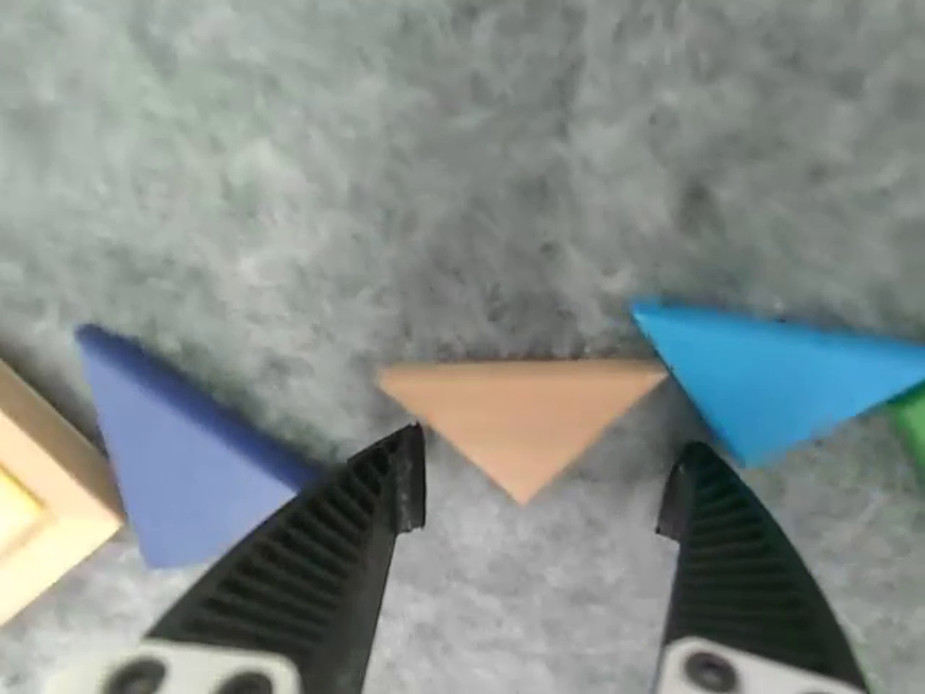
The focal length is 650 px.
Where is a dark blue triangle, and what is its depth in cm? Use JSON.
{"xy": [181, 456], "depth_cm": 12.3}
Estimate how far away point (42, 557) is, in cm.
13.6
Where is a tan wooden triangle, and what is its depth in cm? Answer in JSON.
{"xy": [521, 412], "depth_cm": 11.0}
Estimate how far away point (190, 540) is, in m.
0.129
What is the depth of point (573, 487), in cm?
12.5
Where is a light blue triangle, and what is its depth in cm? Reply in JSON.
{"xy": [766, 376], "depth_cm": 10.4}
